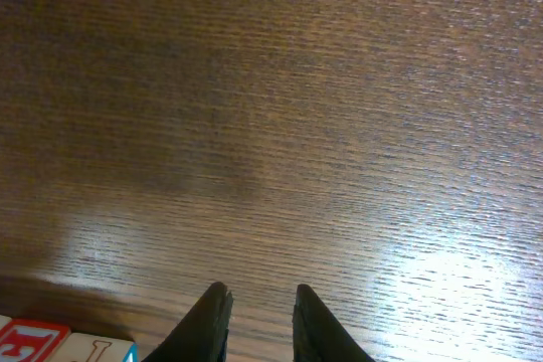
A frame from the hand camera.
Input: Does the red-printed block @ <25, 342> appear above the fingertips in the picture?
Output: No.
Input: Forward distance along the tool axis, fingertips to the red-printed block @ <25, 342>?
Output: 0.028 metres.
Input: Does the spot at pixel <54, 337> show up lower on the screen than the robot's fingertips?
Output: Yes.
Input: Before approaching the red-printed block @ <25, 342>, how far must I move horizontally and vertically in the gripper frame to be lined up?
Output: 0.103 metres left, 0.054 metres down.
